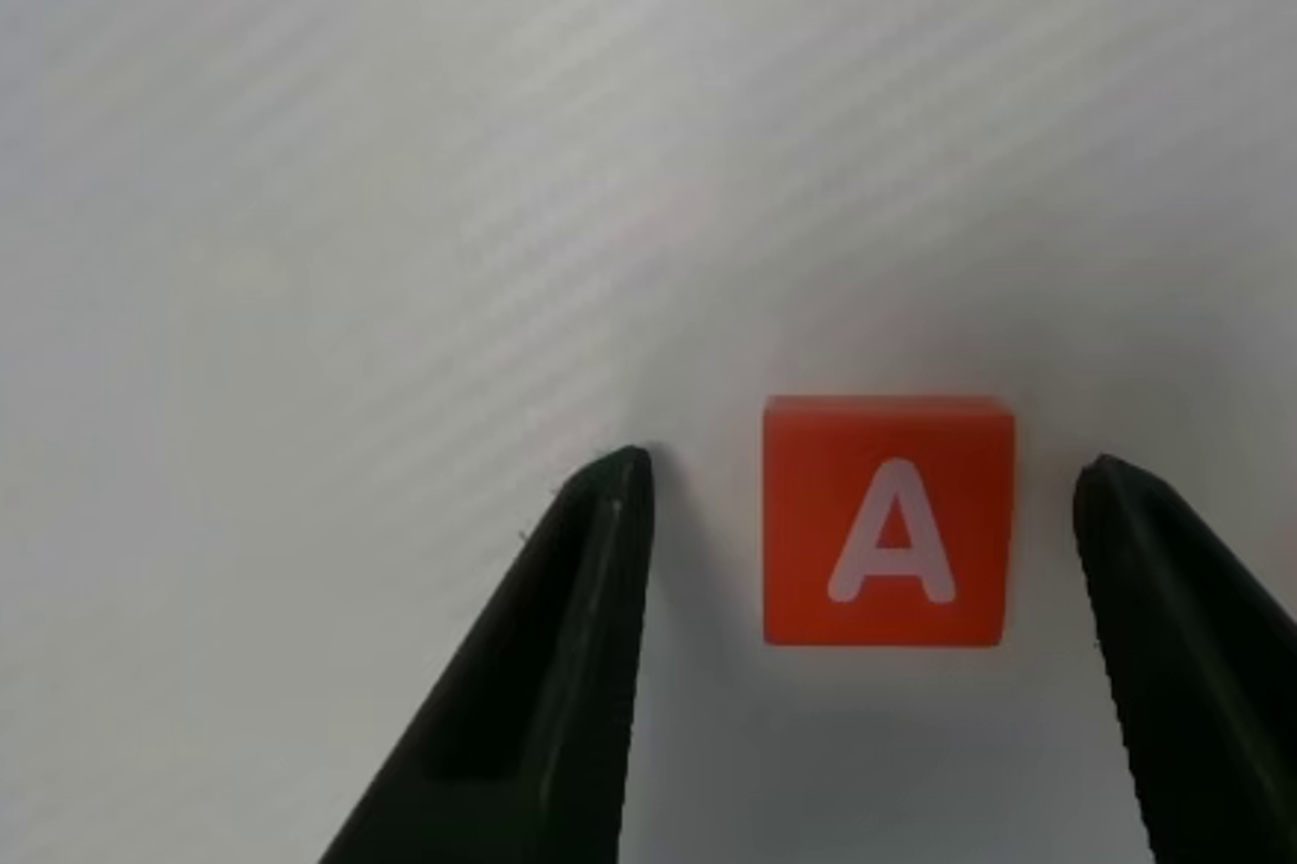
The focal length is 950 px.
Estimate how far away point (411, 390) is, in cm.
12.5
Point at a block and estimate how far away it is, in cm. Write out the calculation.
Position in the image: (888, 467)
Edges: (764, 521), (1012, 521)
Apparent size = 1012 − 764 = 248 px
Real size ≈ 2.9 cm
Distance = focal length × real size ÷ apparent size = 950 × 2.9 ÷ 248 = 11.1 cm
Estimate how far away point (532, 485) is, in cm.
12.9
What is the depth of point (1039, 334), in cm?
12.3
